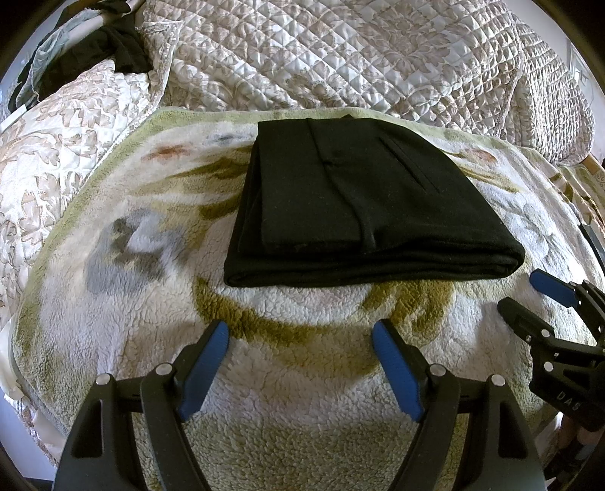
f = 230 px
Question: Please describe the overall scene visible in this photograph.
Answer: A folded dark garment rests on a soft, patterned blanket, with shiny quilted fabric behind it. Black gripper jaws with blue pads extend into the view from the bottom and the right side. Some dark and pale fabric is also visible in the upper left corner.

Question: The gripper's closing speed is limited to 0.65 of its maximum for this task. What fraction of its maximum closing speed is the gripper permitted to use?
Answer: The gripper may use up to 0.65 of its maximum closing speed.

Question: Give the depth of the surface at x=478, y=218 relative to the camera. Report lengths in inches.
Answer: It's about 5.0 inches away.

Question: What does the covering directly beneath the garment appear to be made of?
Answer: Soft, fleecy plush fabric.

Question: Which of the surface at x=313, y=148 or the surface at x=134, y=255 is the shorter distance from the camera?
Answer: Closer: the surface at x=134, y=255

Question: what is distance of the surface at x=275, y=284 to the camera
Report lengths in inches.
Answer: The depth is 5.2 inches.

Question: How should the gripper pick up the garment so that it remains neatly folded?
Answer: Grasp all layers together, gently.

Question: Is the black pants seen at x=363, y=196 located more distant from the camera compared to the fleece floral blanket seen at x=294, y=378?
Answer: Yep

